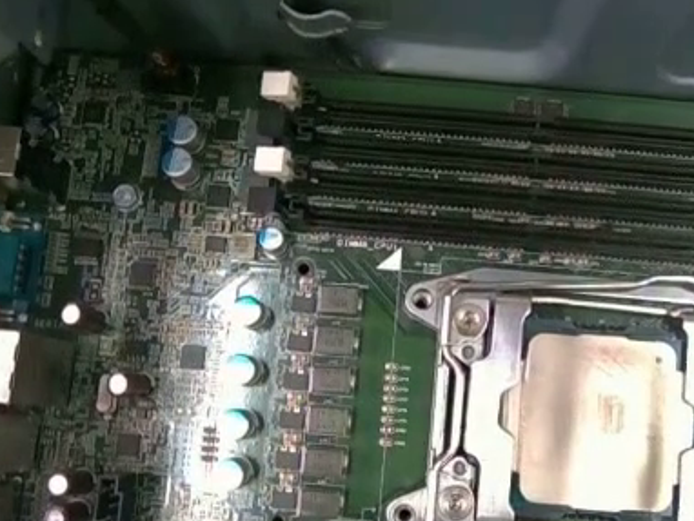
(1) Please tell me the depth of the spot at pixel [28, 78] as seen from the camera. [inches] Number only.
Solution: 8.3
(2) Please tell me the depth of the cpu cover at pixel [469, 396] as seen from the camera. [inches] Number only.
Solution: 7.0
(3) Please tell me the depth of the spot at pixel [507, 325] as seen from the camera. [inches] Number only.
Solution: 7.1
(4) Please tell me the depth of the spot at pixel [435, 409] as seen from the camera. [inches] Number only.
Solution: 7.1
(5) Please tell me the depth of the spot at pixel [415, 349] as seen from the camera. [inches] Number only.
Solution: 7.4
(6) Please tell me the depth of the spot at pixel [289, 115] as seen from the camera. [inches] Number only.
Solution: 7.4
